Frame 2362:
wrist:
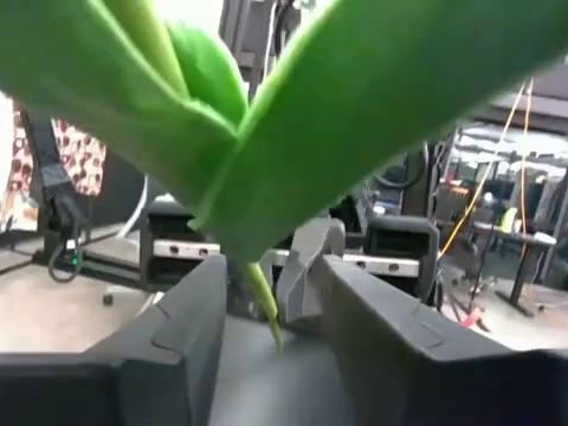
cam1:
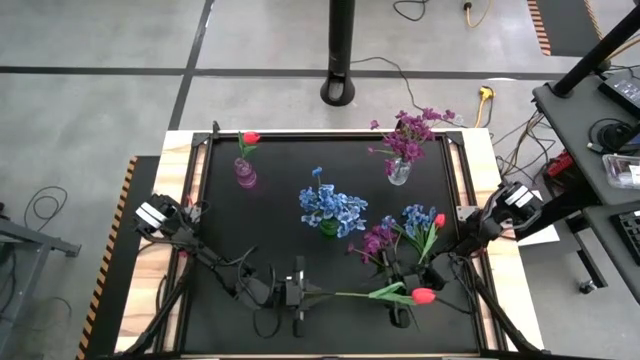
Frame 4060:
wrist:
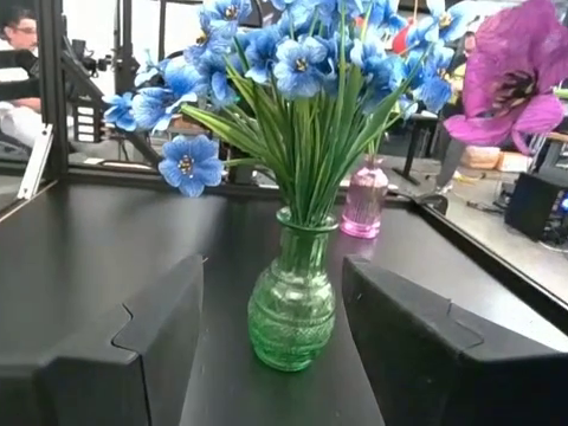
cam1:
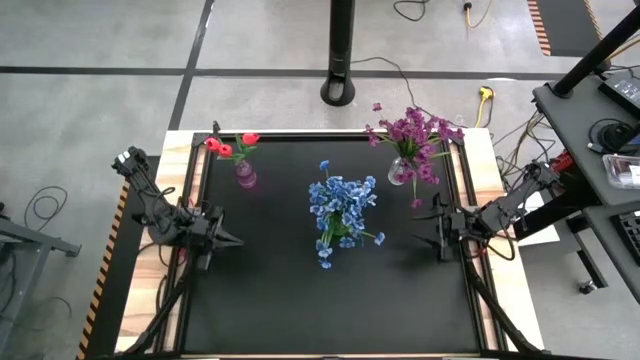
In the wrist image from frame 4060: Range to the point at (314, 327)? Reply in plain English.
Depth: 1.0 feet.

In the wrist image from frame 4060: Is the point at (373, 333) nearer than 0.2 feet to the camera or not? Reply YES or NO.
NO

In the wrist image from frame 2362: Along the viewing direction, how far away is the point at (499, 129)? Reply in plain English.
About 15.3 feet from the camera.

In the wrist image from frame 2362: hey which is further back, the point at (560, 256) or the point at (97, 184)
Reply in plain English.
The more distant is the point at (560, 256).

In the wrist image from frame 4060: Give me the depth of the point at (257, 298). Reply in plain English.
Roughly 1.1 feet.

